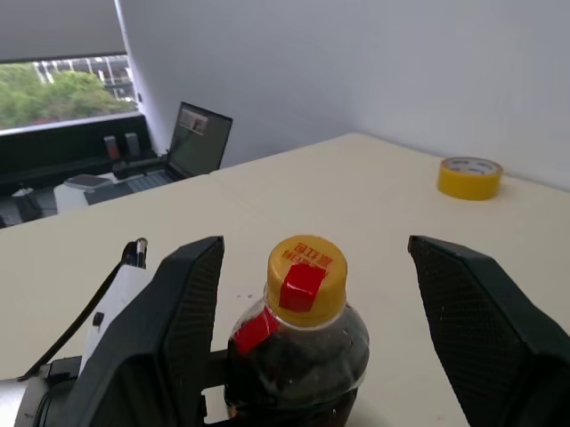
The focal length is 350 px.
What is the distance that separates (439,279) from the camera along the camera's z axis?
0.282ft

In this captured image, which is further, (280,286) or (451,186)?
(451,186)

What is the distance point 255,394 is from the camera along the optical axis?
132mm

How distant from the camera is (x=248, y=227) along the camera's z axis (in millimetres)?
455

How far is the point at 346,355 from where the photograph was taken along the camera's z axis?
0.130 m

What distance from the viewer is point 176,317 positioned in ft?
0.206

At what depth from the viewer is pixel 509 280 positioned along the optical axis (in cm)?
7.0

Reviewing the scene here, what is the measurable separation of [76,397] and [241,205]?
1.489ft

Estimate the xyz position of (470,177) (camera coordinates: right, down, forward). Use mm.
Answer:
(262, -49, 480)

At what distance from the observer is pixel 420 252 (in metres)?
0.097

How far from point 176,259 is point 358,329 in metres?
0.087

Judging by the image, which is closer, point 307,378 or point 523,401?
point 523,401

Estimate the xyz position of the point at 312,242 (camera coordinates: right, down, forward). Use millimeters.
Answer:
(11, 10, 120)

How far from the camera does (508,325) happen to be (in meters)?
0.062

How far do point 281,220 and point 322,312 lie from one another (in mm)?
356

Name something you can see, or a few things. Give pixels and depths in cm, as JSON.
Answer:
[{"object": "yellow cap", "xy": [307, 265], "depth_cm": 11.2}, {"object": "bottle", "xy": [298, 342], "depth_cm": 12.3}]

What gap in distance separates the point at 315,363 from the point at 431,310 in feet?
0.173

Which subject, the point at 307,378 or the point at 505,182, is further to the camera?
the point at 505,182
